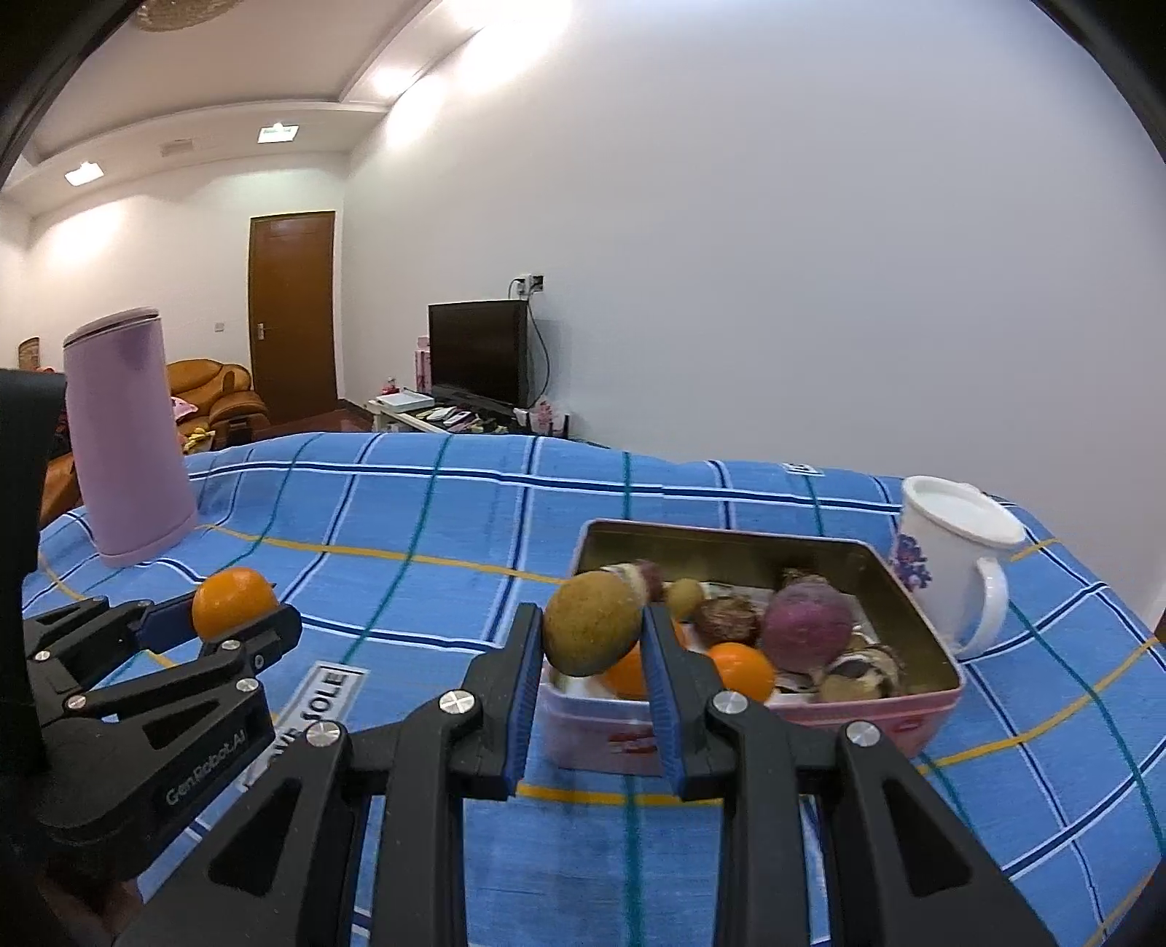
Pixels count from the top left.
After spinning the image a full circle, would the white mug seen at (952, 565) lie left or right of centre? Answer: right
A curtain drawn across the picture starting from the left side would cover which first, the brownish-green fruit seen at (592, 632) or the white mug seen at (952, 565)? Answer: the brownish-green fruit
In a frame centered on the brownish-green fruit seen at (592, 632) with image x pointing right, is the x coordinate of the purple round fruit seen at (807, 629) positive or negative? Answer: positive
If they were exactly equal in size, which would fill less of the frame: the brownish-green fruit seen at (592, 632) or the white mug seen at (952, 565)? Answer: the white mug
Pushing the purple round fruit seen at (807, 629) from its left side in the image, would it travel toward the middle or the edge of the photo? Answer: the edge
